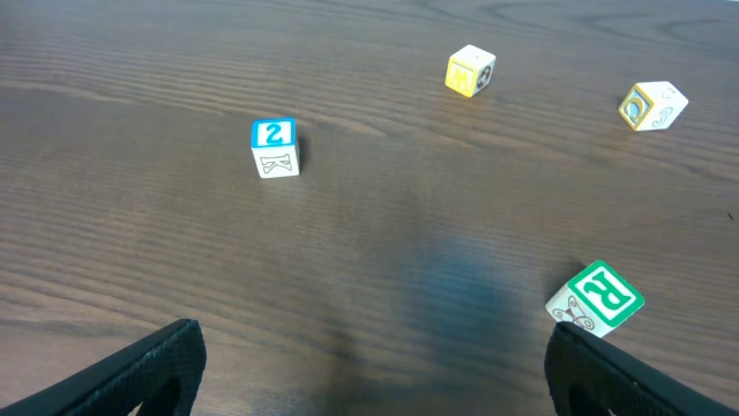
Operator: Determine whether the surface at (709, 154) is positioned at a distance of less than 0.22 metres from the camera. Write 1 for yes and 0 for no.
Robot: 0
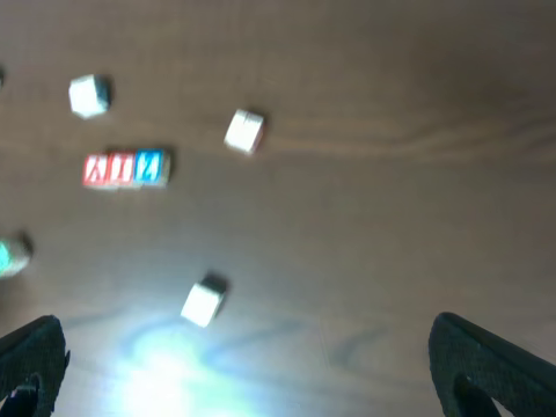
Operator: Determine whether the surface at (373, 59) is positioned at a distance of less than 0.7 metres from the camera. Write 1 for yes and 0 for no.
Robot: 1
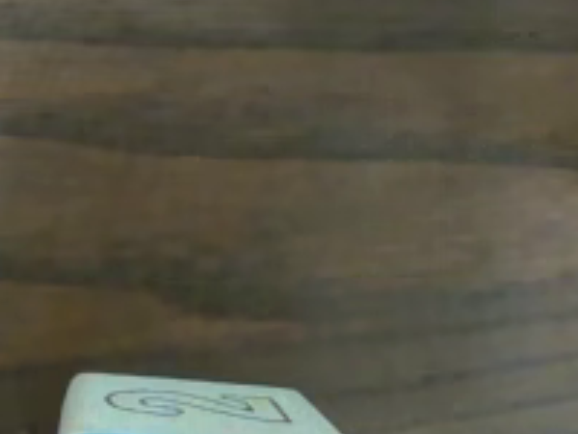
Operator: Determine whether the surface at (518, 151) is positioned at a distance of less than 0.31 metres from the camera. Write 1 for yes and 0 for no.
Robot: 1
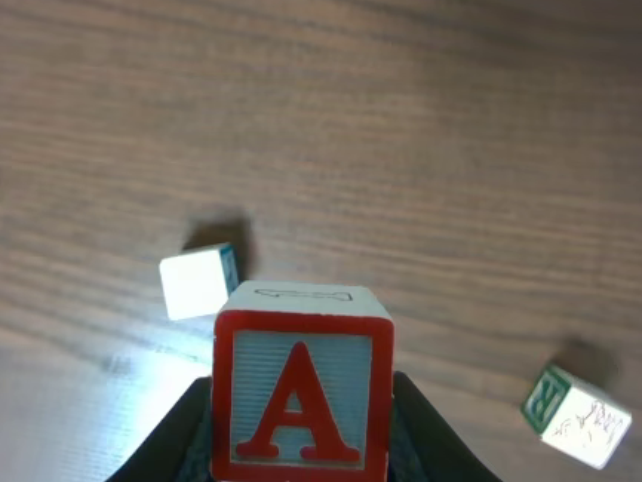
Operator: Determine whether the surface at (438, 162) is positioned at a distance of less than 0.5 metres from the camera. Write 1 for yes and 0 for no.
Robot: 1
